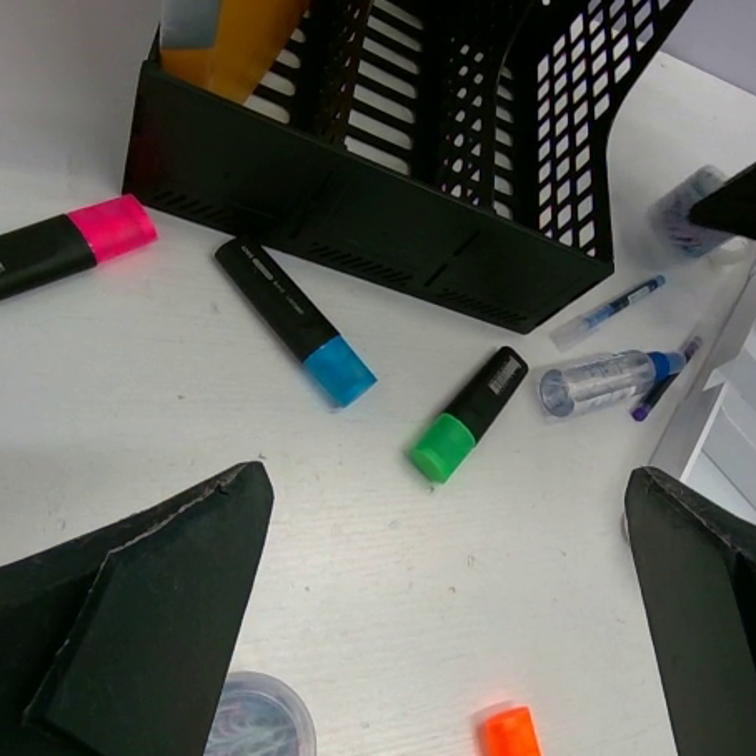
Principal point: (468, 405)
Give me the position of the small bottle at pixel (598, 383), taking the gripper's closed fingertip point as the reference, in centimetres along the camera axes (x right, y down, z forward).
8.9, -3.1, 27.5
